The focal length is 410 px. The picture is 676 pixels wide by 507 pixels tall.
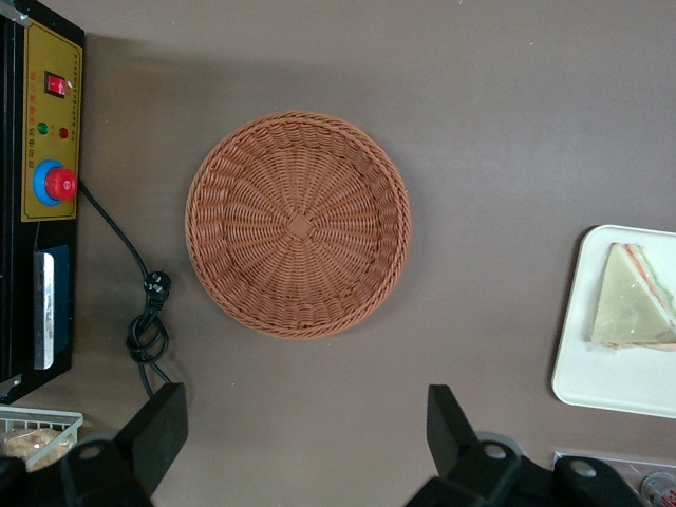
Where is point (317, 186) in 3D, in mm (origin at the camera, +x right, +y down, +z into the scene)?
(-32, -99, 559)

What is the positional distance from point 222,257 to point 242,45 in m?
0.288

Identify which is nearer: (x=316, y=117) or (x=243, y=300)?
(x=316, y=117)

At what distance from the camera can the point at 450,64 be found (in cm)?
54.4

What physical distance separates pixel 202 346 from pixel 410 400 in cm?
32.2

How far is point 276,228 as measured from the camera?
57.1 cm

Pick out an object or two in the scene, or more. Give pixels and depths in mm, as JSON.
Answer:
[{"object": "red button", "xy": [53, 185], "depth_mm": 506}, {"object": "sandwich", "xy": [633, 298], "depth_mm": 574}, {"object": "cream tray", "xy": [613, 380], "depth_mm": 593}, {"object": "round reddish-brown wicker basket", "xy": [298, 222], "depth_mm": 569}]

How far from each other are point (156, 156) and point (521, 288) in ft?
1.803

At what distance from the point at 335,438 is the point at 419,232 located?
1.107 feet

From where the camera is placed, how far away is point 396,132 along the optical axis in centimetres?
55.8

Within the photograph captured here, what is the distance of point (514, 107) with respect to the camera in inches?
21.60

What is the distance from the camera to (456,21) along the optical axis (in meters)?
0.537

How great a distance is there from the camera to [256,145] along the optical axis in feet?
1.752

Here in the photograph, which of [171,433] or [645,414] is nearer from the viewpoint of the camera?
[171,433]

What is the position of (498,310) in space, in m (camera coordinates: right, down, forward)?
(0.226, 0.073, 0.588)

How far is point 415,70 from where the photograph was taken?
1.794ft

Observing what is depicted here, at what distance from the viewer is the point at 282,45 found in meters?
0.549

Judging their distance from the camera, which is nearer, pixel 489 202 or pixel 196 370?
pixel 489 202
